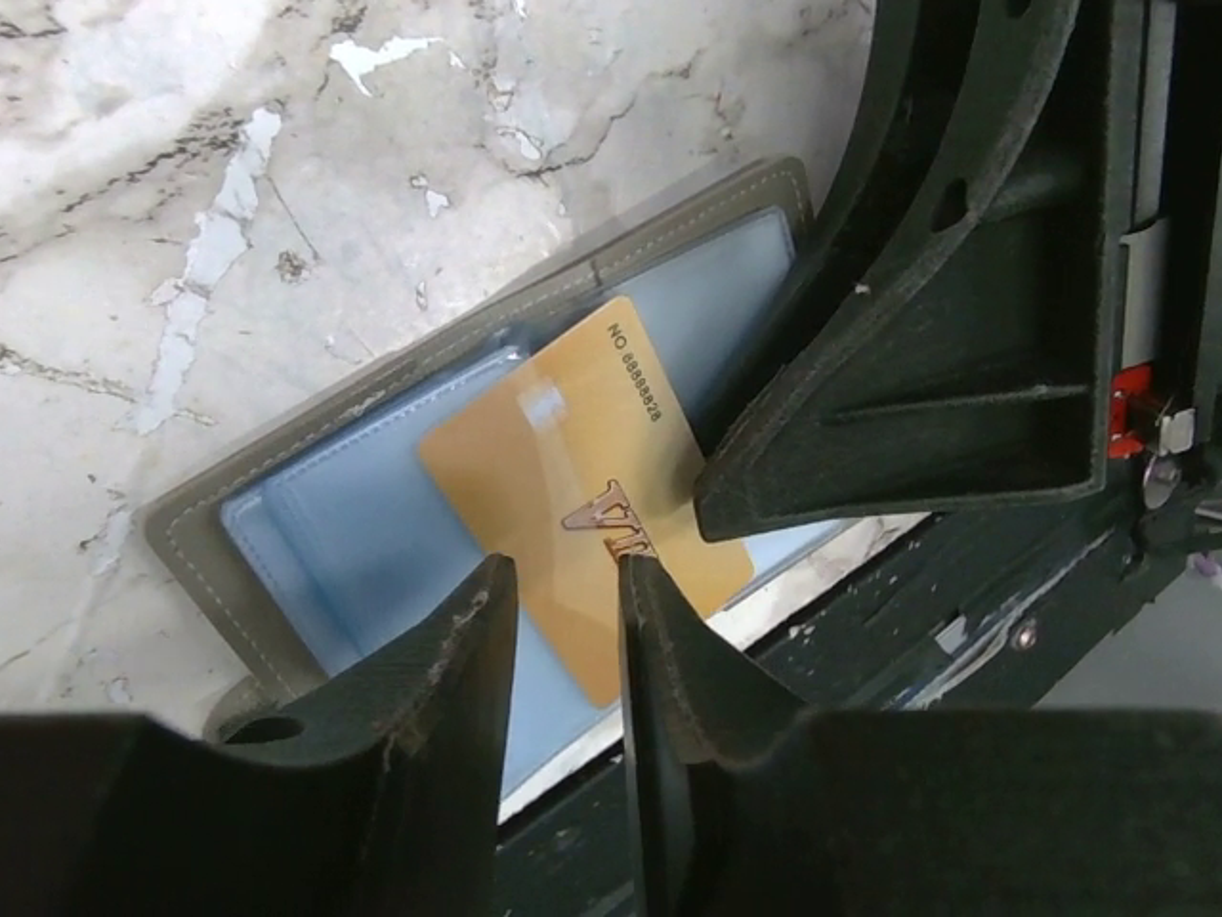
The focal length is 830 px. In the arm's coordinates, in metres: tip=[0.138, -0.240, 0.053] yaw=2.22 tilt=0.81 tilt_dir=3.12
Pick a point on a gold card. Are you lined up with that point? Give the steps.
Gold card: at (566, 459)
Going straight down, the gripper lands at: (492, 523)
Gap right in the picture ≈ 0.017 m
Gap up in the picture ≈ 0.012 m
Picture right, in the arm's axes = (cos(yaw), sin(yaw)) = (cos(2.22), sin(2.22)) = (-0.605, 0.797)
Picture up, in the arm's axes = (-sin(yaw), cos(yaw)) = (-0.797, -0.605)
Move = gap right × picture right + gap up × picture up = 0.017 × (-0.605, 0.797) + 0.012 × (-0.797, -0.605) = (-0.020, 0.006) m
Target = tip + move = (0.138, -0.240) + (-0.020, 0.006) = (0.118, -0.234) m
Distance to move = √((-0.020)² + 0.006²) = 0.021 m
Lined up (within 0.02 m)? 0.021 ≥ 0.02, so no
